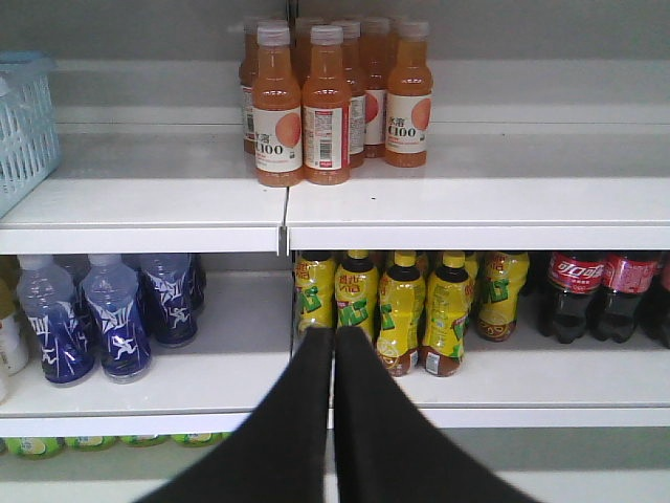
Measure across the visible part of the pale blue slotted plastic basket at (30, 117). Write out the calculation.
Real size ≈ 19.3 cm
Edges: (30, 51), (30, 191)
Apparent size = 191 − 51 = 140 px
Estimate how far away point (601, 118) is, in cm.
90.3
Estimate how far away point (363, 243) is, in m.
0.61
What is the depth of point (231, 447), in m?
0.07
